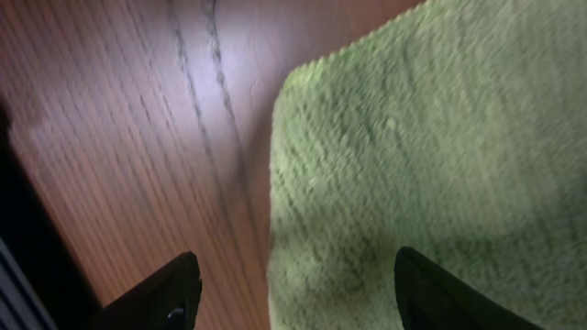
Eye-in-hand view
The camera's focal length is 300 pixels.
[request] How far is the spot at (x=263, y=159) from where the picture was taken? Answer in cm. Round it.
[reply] It's 11cm away.
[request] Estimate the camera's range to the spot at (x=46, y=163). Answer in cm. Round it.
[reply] Close to 15cm.
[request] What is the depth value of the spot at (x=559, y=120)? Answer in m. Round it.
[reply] Approximately 0.08m.
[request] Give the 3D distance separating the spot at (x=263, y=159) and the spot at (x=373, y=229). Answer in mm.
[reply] Roughly 48mm.
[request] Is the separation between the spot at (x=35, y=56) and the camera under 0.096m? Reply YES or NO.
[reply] NO.
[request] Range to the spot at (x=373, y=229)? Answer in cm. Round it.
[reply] I'd estimate 11cm.
